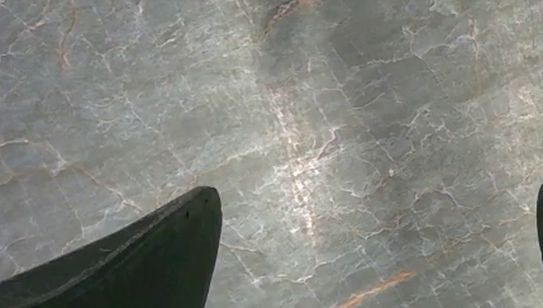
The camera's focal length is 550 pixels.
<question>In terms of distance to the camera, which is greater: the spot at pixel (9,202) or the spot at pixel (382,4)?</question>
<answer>spot at pixel (9,202)</answer>
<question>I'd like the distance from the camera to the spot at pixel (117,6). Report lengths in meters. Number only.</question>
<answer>0.276</answer>
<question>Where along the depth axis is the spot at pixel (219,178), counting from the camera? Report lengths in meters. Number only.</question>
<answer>0.302</answer>
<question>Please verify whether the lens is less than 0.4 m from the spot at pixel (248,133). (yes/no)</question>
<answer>yes</answer>
